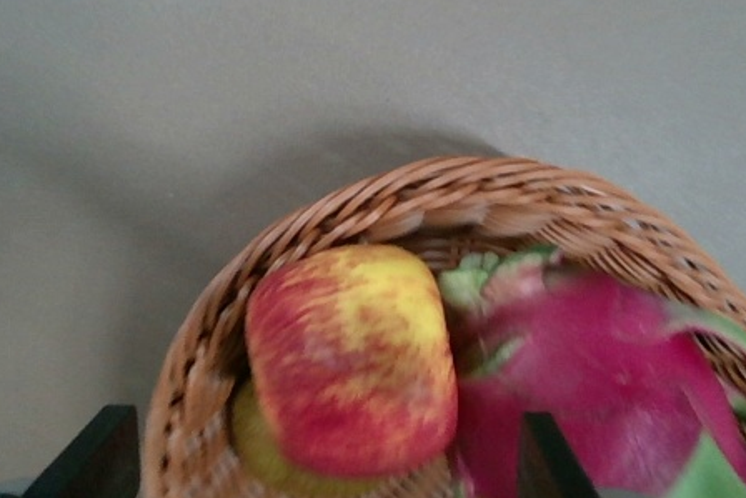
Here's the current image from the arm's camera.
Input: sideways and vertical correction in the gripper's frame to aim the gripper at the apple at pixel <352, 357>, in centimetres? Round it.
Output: 1 to the right and 2 up
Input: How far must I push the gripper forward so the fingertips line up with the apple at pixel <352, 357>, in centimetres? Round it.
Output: 1
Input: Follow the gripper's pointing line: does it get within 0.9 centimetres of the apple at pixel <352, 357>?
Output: No
